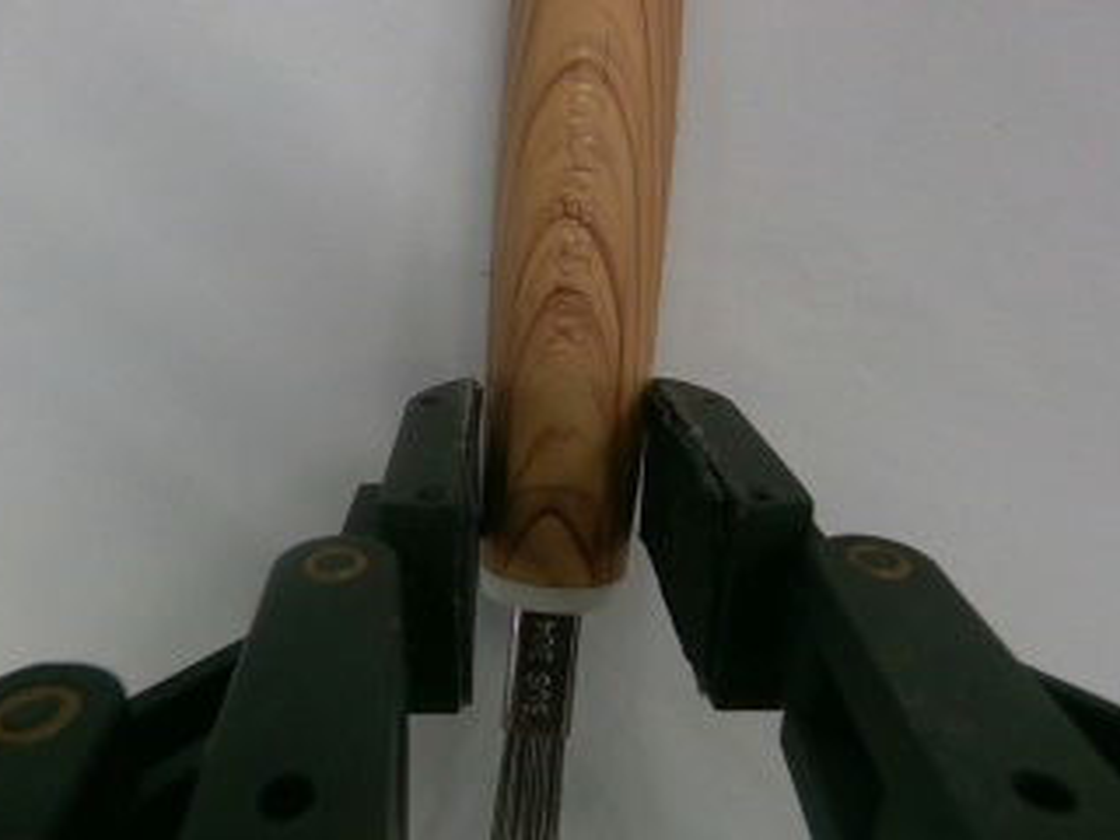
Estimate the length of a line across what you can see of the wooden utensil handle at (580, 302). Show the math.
Actual size ≈ 1.9 cm
Endpoints: (491, 295), (651, 308)
Size in the image = √((651 − 491)² + (308 − 295)²) = 161 px
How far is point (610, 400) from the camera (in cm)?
8.8
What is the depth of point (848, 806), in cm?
6.3
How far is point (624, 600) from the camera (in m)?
0.125
